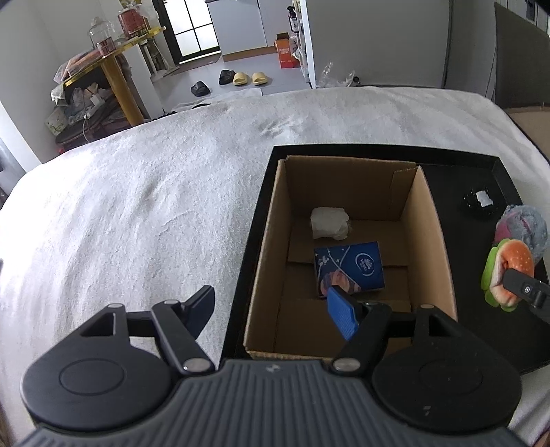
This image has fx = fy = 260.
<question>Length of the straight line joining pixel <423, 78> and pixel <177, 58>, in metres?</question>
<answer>approx 2.599 meters</answer>
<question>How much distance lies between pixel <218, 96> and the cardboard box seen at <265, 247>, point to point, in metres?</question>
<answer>The distance is about 1.676 meters.</answer>
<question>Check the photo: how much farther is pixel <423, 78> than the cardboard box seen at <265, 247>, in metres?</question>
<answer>About 0.976 meters.</answer>
